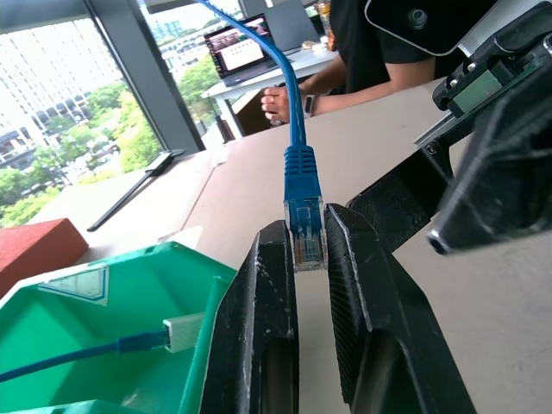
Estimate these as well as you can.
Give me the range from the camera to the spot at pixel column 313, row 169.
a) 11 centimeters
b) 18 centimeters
a
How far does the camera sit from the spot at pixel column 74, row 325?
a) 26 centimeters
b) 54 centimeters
a
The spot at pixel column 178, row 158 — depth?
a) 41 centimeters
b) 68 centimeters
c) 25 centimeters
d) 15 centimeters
b
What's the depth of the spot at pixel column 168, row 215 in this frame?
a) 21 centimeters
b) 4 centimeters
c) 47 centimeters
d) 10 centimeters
c
